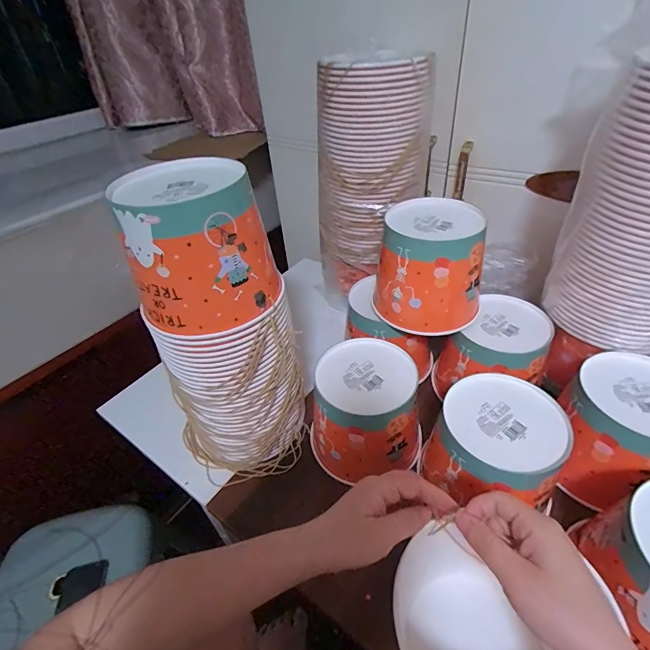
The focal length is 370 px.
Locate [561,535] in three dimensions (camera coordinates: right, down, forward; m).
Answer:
(0.154, 0.137, 0.244)

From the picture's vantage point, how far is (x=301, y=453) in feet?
1.765

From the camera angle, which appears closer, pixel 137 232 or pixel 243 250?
pixel 137 232

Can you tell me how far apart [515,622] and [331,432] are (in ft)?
0.859

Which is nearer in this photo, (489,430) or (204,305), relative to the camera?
(204,305)

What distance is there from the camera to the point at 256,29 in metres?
0.865

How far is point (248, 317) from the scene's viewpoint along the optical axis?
0.393m

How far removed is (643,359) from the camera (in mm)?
460

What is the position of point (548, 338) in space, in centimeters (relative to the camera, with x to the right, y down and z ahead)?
(30.2, 1.8, 50.8)

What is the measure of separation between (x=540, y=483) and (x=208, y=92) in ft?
4.044

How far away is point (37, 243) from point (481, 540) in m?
0.812

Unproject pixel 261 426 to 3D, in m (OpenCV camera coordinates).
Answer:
(-0.083, 0.133, 0.490)

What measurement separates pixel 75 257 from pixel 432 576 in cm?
81.5

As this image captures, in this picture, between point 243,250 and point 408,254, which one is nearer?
point 243,250

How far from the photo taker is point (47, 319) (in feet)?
2.639

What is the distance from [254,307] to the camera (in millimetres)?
395

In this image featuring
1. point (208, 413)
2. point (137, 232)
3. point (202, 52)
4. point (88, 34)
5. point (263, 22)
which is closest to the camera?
point (137, 232)

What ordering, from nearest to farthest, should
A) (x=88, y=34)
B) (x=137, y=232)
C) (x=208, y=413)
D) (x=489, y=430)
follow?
1. (x=137, y=232)
2. (x=489, y=430)
3. (x=208, y=413)
4. (x=88, y=34)

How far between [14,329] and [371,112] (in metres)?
0.810

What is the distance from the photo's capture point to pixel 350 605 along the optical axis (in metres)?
0.408

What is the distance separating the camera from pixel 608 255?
0.424 m

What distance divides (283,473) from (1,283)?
633mm

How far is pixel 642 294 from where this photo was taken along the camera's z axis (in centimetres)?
42.2
